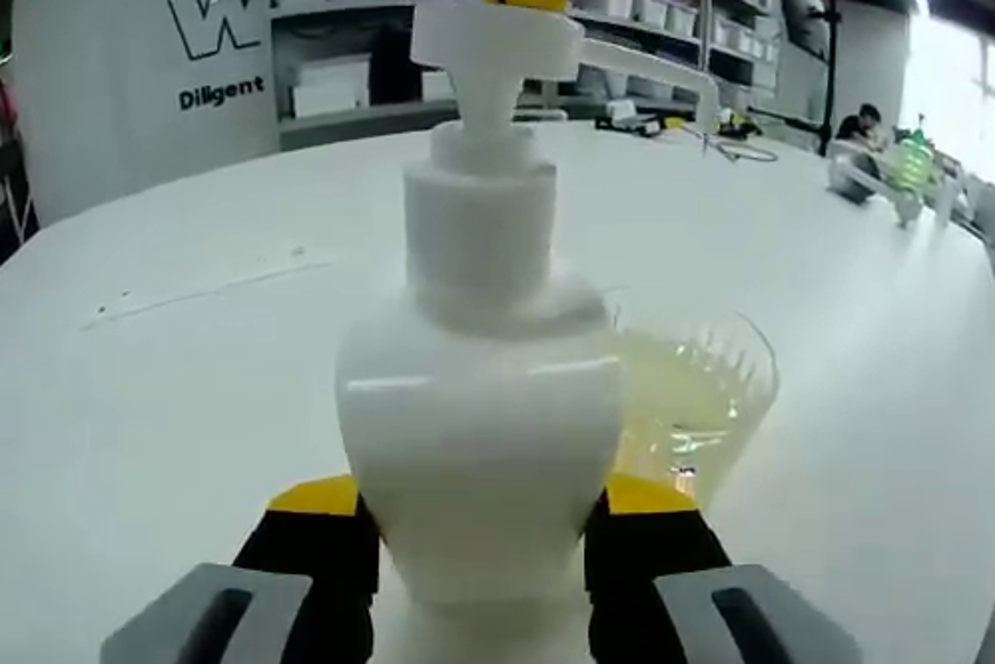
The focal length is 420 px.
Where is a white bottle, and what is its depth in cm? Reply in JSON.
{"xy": [479, 373], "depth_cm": 7.6}
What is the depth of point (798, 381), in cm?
23.1
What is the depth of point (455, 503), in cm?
8.2
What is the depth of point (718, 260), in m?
0.39
